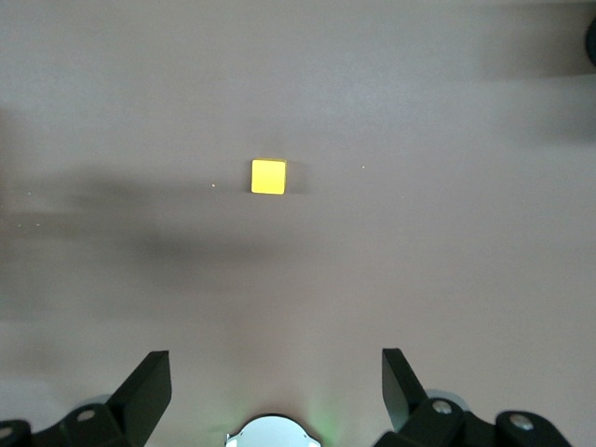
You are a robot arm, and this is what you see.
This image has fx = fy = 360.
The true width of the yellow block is 49 mm.
